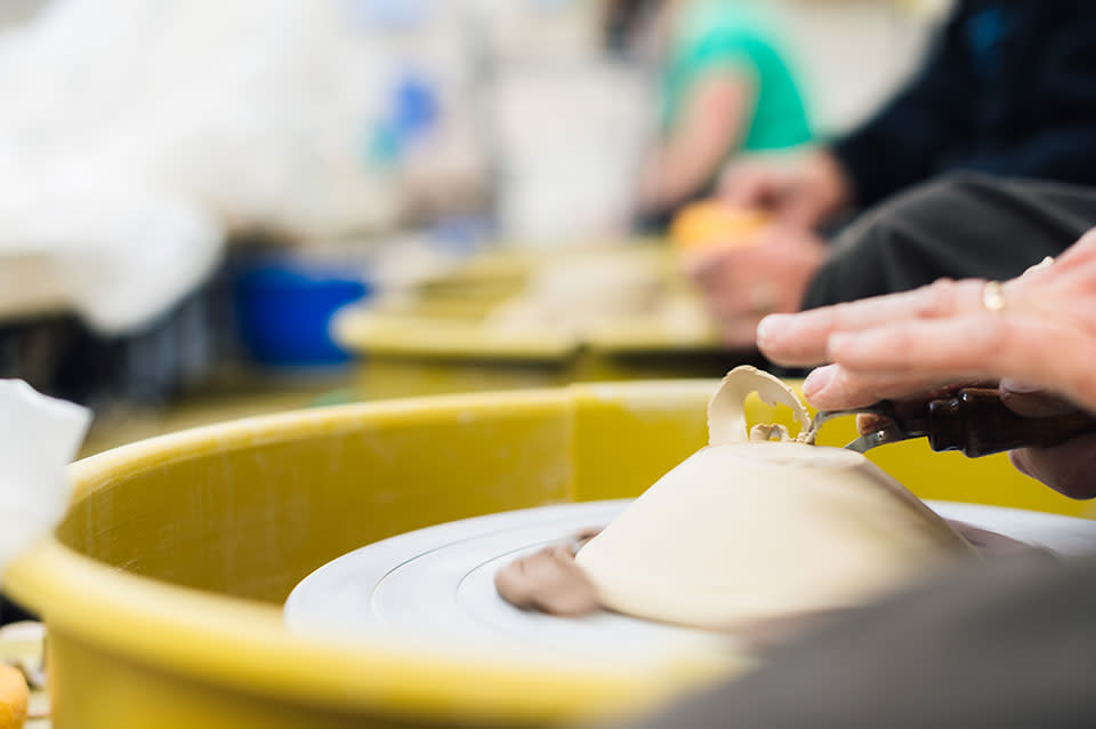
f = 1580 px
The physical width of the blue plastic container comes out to 0.8 feet.
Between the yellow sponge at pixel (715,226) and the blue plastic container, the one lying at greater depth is the blue plastic container.
